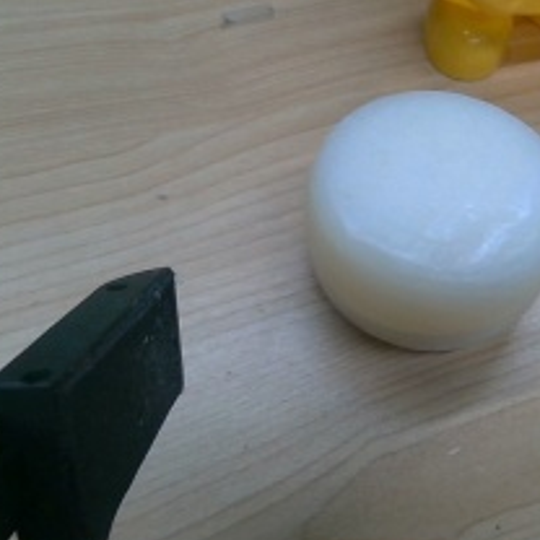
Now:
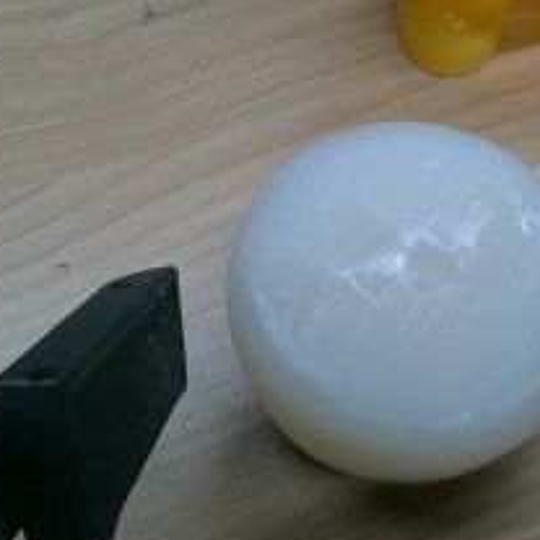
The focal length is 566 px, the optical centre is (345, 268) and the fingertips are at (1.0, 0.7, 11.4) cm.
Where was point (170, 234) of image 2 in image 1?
[246, 179]
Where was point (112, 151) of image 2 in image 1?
[199, 119]
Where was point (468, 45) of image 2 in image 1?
[480, 56]
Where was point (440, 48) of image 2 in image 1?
[457, 57]
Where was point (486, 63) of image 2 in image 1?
[493, 72]
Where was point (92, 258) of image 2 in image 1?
[184, 193]
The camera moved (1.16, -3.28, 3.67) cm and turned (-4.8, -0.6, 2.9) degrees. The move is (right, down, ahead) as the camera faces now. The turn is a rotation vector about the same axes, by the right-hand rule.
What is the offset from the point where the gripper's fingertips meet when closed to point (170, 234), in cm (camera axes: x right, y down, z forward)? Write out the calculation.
Same point in image 1: (246, 179)
Lens distortion: small
Corrected for the turn = (246, 179) rotated by (4.8, 0.6, -2.9) degrees = (245, 135)
Shift in y = 135 - 234 = -99 px
Pixels from centre = 135 - 268 = -133 px
Depth = (focal length * move down - pixels from centre * move ahead) / shift = (566 * (-3.28) - (-133) * 3.67) / (-99) = (-1856.48 - (-488.11)) / (-99) = -1368.37 / (-99) = 13.8 cm
Right of the camera = (x - centre x) * depth / focal length = (170 - 345) * 13.8 / 566 = -4.3 cm
Down from the camera = (y - centre y) * depth / focal length = (234 - 268) * 13.8 / 566 = -0.8 cm
Offset = (right, down, depth) - fingertips = (-4.3, -0.8, 13.8) - (1.0, 0.7, 11.4) = (-5.3, -1.5, 2.4) cm
Between the fingers? no
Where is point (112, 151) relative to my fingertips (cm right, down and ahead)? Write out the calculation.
Same point in image 1: (199, 119)
Lens distortion: small
Corrected for the turn = (199, 119) rotated by (4.8, 0.6, -2.9) degrees = (193, 75)
Shift in x = 193 - 112 = 81 px
Pixels from centre = 193 - 345 = -152 px
Depth = (focal length * move right - pixels from centre * move ahead) / shift = (566 * 1.16 - (-152) * 3.67) / 81 = (656.56 - (-557.84)) / 81 = 1214.4 / 81 = 15.0 cm
Right of the camera = (x - centre x) * depth / focal length = (112 - 345) * 15.0 / 566 = -6.2 cm
Down from the camera = (y - centre y) * depth / focal length = (151 - 268) * 15.0 / 566 = -3.1 cm
Offset = (right, down, depth) - fingertips = (-6.2, -3.1, 15.0) - (1.0, 0.7, 11.4) = (-7.2, -3.8, 3.6) cm
Between the fingers? no
